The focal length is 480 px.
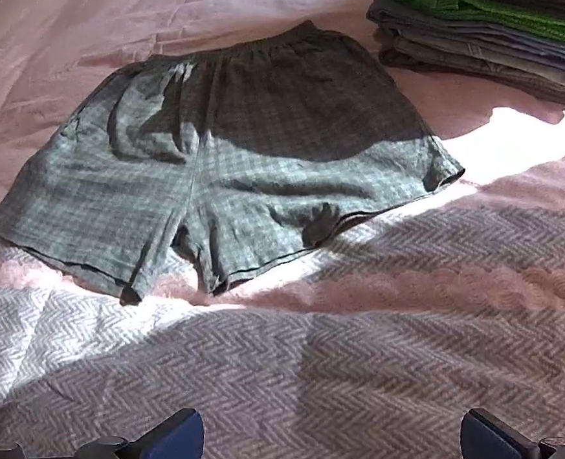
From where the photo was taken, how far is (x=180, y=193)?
514mm

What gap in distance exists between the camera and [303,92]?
0.595 meters

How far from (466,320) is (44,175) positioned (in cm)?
52.8

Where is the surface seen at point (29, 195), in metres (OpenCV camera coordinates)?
(-0.329, -0.054, 0.568)

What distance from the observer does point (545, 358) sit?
0.325 m

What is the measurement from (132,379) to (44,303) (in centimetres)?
16.9

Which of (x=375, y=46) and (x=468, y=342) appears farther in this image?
(x=375, y=46)

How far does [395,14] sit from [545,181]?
0.863 feet

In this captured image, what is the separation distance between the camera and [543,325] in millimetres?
341

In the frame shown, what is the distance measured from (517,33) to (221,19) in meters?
0.451

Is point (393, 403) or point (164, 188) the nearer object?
point (393, 403)

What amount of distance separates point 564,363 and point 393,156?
263 millimetres

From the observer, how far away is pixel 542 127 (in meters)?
0.464

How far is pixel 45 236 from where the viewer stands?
52.7cm

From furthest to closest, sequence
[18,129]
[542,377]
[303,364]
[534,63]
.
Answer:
[18,129], [534,63], [303,364], [542,377]

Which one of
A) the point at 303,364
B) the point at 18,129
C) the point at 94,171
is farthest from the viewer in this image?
the point at 18,129

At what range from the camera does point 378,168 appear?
48.4 centimetres

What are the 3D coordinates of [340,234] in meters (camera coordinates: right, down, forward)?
(0.054, 0.005, 0.447)

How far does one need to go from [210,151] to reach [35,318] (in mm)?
262

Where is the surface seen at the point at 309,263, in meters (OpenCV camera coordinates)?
(0.025, 0.032, 0.449)

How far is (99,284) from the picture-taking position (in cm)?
47.9

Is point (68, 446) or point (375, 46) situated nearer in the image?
point (68, 446)

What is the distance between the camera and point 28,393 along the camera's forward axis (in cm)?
37.3
